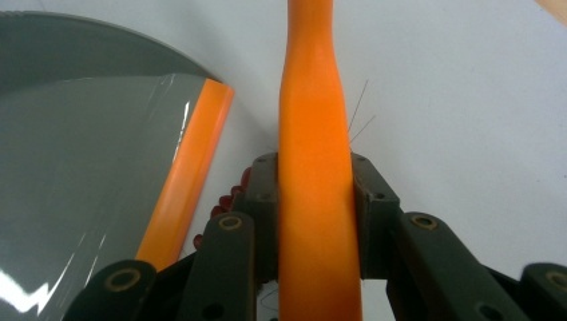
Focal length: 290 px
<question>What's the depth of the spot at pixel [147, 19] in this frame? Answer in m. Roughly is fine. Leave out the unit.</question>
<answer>0.18</answer>
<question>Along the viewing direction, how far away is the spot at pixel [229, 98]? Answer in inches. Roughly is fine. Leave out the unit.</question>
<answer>7</answer>
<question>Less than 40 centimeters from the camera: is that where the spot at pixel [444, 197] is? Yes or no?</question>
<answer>yes</answer>
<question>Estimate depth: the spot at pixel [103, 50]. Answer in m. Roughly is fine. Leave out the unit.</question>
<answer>0.15</answer>
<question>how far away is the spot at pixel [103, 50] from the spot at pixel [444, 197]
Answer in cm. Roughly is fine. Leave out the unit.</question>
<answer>20</answer>
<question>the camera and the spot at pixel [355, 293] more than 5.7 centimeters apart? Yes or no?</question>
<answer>yes</answer>
